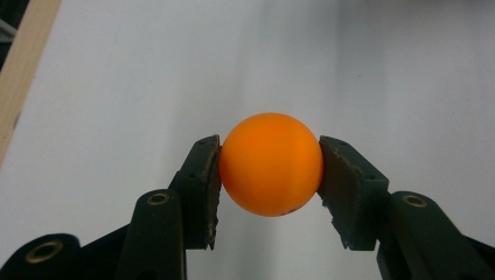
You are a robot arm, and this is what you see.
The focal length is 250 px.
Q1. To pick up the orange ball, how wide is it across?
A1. Just about 33 mm.

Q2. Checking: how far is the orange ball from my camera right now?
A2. That's 75 mm.

